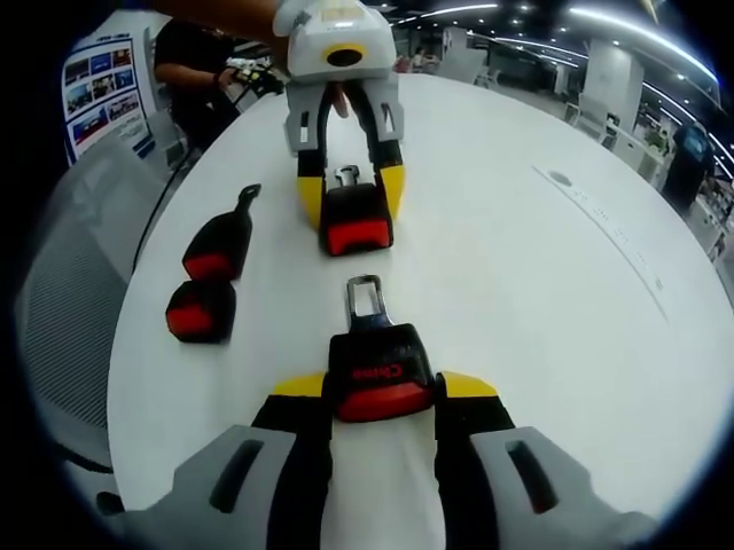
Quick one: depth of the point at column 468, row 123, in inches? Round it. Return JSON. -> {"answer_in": 17}
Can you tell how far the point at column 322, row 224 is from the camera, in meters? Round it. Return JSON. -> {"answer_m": 0.19}
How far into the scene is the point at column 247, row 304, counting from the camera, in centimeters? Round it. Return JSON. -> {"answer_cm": 17}
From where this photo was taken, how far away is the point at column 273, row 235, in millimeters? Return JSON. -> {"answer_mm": 215}
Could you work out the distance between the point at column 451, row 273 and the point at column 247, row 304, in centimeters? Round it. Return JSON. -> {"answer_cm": 16}
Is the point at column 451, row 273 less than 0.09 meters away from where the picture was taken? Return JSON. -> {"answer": false}
